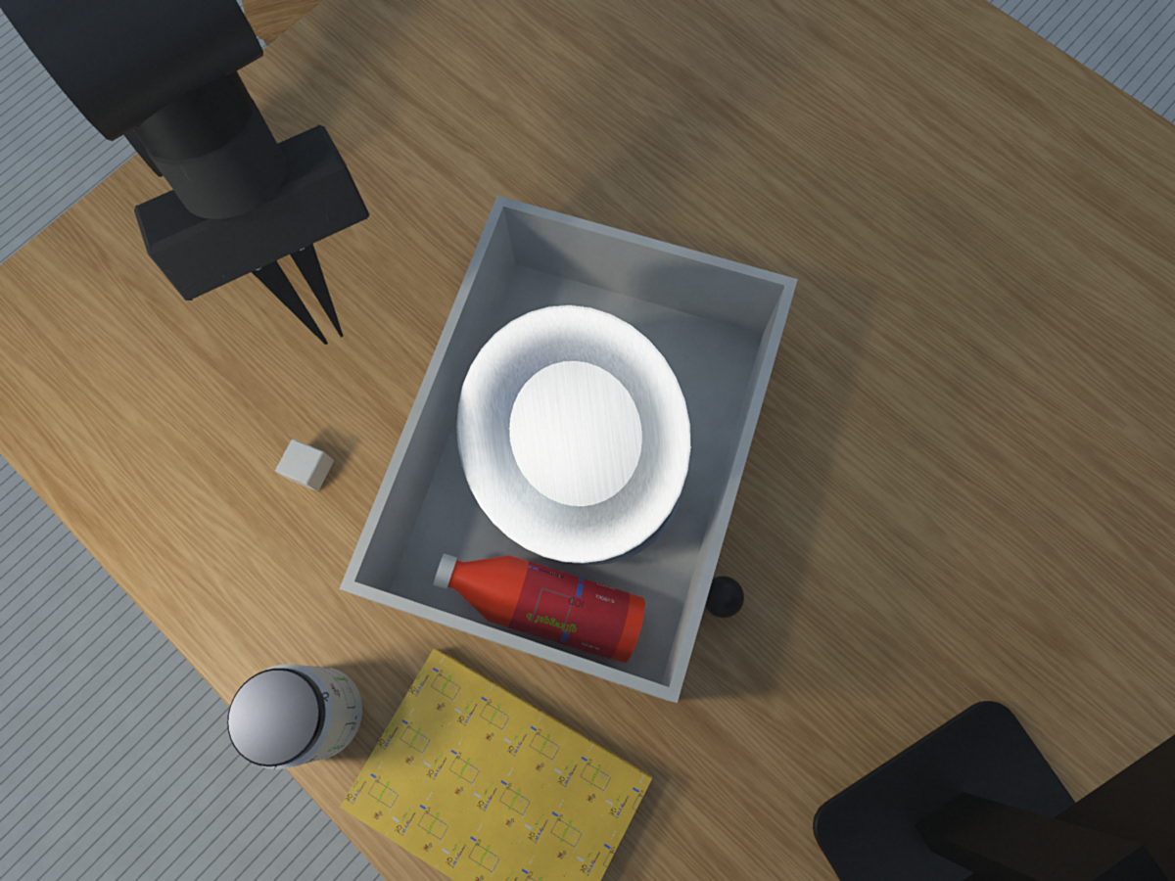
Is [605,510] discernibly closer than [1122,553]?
Yes

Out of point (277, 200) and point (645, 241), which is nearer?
point (277, 200)

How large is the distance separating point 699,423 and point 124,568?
0.600 m

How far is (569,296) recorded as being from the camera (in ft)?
3.044

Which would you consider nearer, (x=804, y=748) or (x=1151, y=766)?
(x=1151, y=766)

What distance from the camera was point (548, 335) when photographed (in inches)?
30.09

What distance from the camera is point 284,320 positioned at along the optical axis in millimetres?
930

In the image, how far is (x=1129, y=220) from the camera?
944 millimetres

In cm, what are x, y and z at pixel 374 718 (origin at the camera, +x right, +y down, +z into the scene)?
(-20.3, 26.5, 81.2)

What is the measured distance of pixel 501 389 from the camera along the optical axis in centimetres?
79.5

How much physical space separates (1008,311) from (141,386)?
3.059 ft

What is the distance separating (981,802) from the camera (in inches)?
28.62

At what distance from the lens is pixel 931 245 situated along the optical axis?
94.0cm

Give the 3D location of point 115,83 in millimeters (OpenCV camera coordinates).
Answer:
(-255, -193, 460)

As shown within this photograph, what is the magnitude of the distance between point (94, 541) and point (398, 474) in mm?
356

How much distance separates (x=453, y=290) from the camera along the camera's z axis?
93.6 centimetres

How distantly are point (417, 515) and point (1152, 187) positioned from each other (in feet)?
2.908
